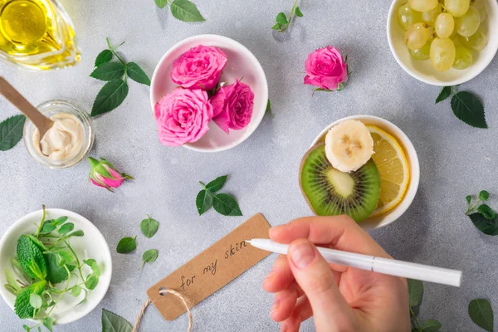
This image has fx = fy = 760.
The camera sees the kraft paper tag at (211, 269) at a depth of 22.5 in.
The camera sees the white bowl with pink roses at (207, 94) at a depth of 21.3 in.
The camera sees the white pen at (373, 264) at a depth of 17.5 in.
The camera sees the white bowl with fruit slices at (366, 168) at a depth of 20.8 in.
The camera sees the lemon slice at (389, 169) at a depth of 21.3 in.
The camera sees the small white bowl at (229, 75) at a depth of 22.1 in.
